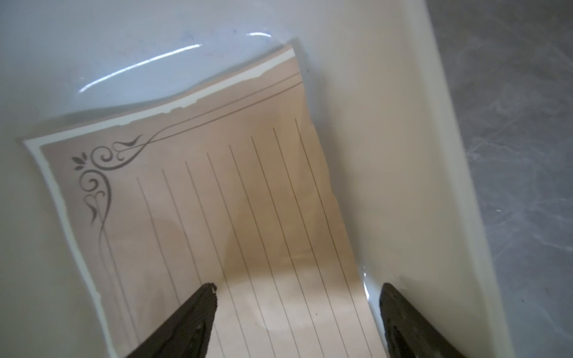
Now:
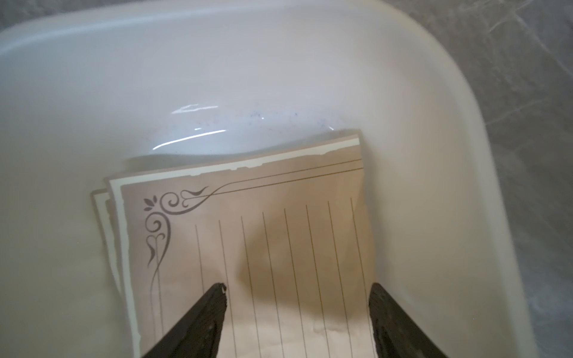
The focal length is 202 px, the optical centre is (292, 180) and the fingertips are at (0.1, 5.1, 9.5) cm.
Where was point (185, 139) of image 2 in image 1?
[114, 76]
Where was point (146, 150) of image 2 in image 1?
[70, 95]
